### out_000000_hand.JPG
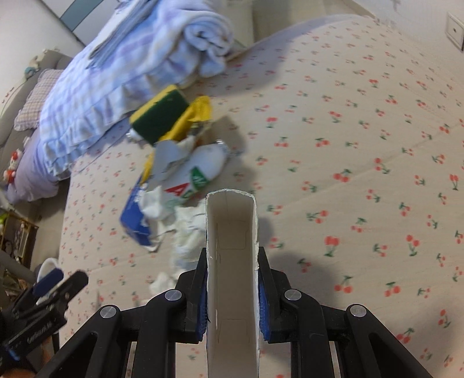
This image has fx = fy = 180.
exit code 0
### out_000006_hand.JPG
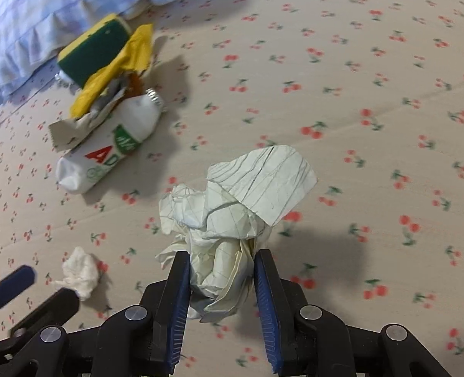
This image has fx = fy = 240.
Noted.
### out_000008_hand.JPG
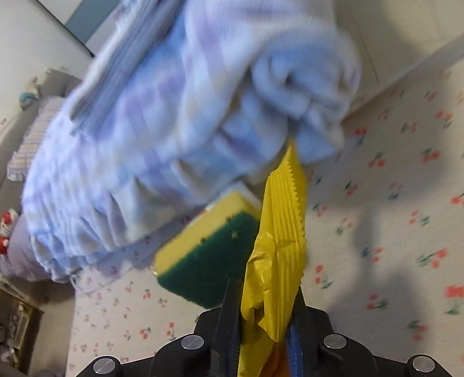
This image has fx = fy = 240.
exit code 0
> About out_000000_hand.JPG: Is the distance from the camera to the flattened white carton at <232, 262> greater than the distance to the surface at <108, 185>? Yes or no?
No.
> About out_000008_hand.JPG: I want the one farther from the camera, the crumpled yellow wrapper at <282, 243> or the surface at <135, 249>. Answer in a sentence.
The surface at <135, 249> is the farther one.
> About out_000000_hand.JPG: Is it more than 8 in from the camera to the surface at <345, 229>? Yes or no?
No.
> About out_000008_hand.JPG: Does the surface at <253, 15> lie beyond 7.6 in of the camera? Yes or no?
No.
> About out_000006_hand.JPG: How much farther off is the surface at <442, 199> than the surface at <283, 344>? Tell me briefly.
Looks like 2.4 in.
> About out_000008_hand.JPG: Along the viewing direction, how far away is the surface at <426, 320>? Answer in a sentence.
That's 4.0 in.
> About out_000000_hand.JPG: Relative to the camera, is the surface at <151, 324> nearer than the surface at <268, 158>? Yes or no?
Yes.
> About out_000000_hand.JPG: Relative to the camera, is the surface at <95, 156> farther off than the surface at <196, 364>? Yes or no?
Yes.
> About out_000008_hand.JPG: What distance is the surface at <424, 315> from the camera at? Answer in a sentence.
It's about 4.0 in away.
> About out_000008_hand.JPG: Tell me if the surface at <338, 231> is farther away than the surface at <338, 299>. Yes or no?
Yes.
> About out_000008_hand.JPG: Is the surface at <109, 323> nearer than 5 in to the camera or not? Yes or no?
No.
